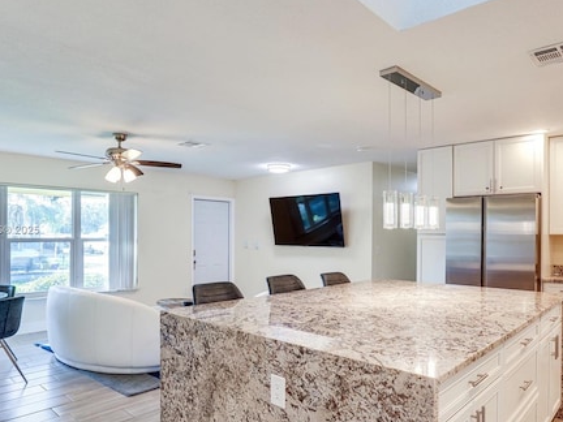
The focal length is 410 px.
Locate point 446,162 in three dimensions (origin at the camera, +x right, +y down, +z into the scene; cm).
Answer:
(196, -57, 484)

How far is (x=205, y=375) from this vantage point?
206 centimetres

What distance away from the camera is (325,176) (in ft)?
21.5

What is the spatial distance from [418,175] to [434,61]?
271cm

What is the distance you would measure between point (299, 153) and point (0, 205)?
13.1 feet

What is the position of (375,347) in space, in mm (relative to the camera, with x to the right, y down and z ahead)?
(387, 557, 1633)

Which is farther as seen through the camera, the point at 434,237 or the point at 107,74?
the point at 434,237

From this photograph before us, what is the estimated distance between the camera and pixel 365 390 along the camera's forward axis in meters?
1.43

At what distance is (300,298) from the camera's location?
9.33 feet

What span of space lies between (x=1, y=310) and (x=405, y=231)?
18.1 ft

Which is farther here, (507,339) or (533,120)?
(533,120)

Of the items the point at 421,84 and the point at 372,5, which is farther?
the point at 421,84

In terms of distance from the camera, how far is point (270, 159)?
5.82m

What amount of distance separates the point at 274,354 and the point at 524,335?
1.46 m

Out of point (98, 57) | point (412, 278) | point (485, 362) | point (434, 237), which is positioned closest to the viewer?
point (485, 362)

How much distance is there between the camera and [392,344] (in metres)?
1.67

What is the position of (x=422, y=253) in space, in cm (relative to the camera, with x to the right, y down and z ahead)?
(178, 54, 507)

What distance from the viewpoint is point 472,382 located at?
5.17 feet

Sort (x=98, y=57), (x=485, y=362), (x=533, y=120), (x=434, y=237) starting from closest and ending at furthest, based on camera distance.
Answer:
1. (x=485, y=362)
2. (x=98, y=57)
3. (x=533, y=120)
4. (x=434, y=237)

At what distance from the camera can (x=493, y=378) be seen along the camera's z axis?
1.79 metres

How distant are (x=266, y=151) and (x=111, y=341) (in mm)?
2838

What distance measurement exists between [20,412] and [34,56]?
101 inches

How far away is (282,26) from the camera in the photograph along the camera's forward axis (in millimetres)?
2115
